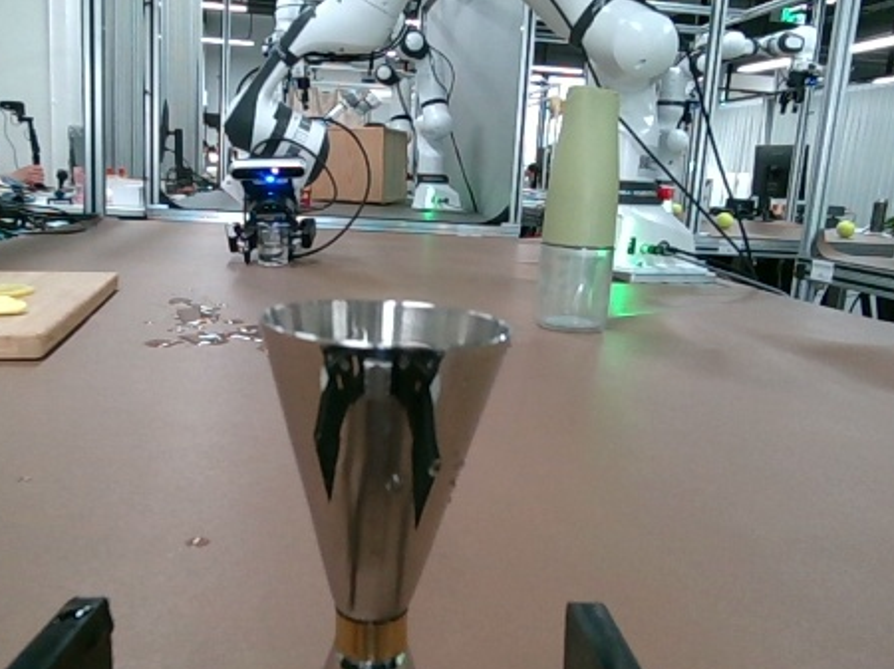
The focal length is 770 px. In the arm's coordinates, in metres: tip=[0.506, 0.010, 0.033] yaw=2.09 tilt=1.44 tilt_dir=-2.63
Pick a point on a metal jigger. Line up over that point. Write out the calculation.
Metal jigger: pixel (386, 384)
Going straight down, the gripper lands at: (340, 644)
Error right in the picture ≈ 0.008 m
Error up in the picture ≈ -0.021 m (measured in the arm's xy plane; from this camera angle, the point appears above the landing spot)
Picture right, in the arm's axes = (cos(yaw), sin(yaw)) = (cos(2.09), sin(2.09)) = (-0.496, 0.868)
Picture up, in the arm's axes = (-sin(yaw), cos(yaw)) = (-0.868, -0.496)
Move = error right · picture right + error up · picture up = 0.008 · (-0.496, 0.868) + (-0.021) · (-0.868, -0.496) = (0.014, 0.017) m
Goal = tip + move = (0.506, 0.010) + (0.014, 0.017) = (0.520, 0.027) m
Length of the move = √(0.014² + 0.017²) = 0.022 m
Lined up before moving (within 0.02 m)? 0.022 ≥ 0.02, so no
